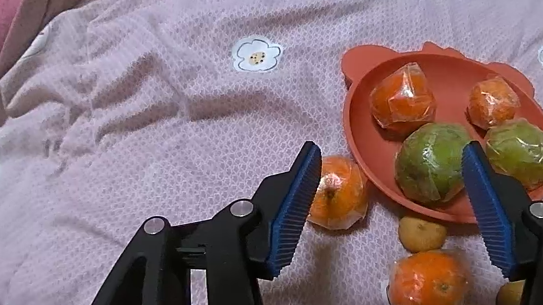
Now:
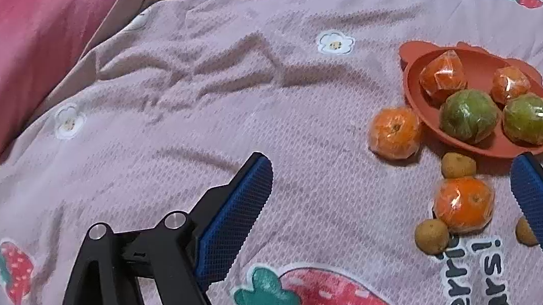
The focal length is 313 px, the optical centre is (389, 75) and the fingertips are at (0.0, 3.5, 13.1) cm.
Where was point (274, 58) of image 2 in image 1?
[174, 85]
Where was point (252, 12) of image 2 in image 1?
[153, 19]
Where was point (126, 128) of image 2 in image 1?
[34, 180]
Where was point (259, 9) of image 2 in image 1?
[166, 13]
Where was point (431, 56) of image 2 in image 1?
[385, 69]
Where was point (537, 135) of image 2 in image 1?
[528, 179]
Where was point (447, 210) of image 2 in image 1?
[405, 303]
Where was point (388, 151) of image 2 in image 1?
[322, 222]
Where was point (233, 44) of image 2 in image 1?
[126, 69]
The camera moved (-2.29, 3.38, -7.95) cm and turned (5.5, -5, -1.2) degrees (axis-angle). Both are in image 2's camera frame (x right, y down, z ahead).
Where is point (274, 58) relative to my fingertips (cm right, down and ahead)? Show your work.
Same point in image 1: (174, 85)
Lens distortion: too large to triangulate
Depth ≈ 25.3 cm
Right of the camera ≈ -9.8 cm
Down from the camera ≈ -1.4 cm
Offset = (right, down, depth) − fingertips = (-9.8, -1.4, 25.3) − (0.0, 3.5, 13.1) = (-9.8, -4.9, 12.2) cm
Between the fingers? no
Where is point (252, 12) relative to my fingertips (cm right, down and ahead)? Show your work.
Same point in image 1: (153, 19)
Lens distortion: too large to triangulate
Depth ≈ 28.1 cm
Right of the camera ≈ -13.4 cm
Down from the camera ≈ -6.1 cm
Offset = (right, down, depth) − fingertips = (-13.4, -6.1, 28.1) − (0.0, 3.5, 13.1) = (-13.4, -9.6, 15.0) cm
Between the fingers? no
